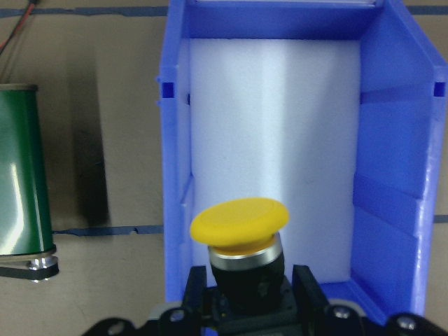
### How long is the yellow cap at its longest point? Use a full sentence.
The physical length of the yellow cap comes to roughly 4.1 centimetres.

